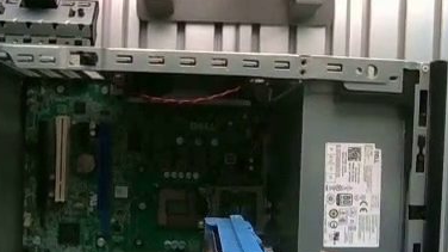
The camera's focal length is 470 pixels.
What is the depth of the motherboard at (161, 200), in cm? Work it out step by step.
True size ≈ 24.6 cm
Opposite edges: (24, 197), (266, 203)
Size in the image = √((266 - 24)² + (203 - 197)²) = 242 px
Depth = focal length × true size / size in the image = 470 × 24.6 / 242 = 47.8 cm
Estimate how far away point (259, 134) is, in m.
0.485
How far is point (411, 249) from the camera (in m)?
0.344
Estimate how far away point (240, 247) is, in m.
0.199
